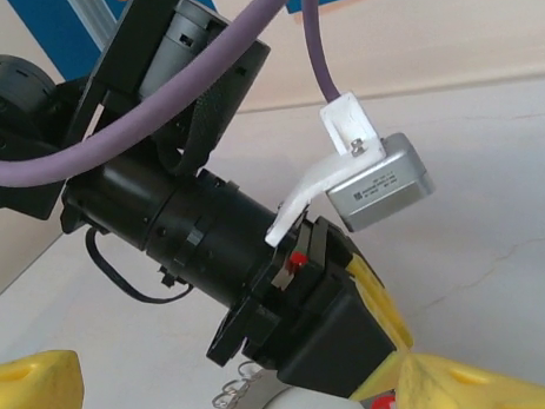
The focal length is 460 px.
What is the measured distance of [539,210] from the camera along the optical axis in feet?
1.255

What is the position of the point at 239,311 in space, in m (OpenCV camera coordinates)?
(-0.015, 0.048, 0.206)

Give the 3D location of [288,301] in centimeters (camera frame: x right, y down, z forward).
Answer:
(0.7, 4.5, 21.6)

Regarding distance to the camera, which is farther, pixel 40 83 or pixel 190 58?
pixel 40 83

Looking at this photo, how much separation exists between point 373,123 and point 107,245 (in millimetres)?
392

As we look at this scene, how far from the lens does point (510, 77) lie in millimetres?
565

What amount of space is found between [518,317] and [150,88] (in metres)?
0.278

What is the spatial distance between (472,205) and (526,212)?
0.043m

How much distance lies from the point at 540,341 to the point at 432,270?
0.303 ft

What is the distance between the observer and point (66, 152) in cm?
13.3

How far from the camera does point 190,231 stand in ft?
0.722

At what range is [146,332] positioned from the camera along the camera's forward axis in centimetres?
45.8

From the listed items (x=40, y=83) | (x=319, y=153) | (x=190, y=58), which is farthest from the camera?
(x=319, y=153)

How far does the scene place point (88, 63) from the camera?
85.1 centimetres

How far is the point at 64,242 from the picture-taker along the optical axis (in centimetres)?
70.2

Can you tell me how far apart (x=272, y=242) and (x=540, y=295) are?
0.704 feet

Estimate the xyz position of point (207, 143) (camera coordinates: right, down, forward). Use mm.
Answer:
(-31, -29, 219)

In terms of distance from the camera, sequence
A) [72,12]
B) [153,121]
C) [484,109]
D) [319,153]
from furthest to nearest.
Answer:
1. [72,12]
2. [319,153]
3. [484,109]
4. [153,121]

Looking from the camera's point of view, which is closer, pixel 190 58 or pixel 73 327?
pixel 190 58

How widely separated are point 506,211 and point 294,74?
0.428 m

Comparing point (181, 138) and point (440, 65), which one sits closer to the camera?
point (181, 138)

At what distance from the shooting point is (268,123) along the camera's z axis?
71.8cm

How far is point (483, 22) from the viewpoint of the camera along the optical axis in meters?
0.544
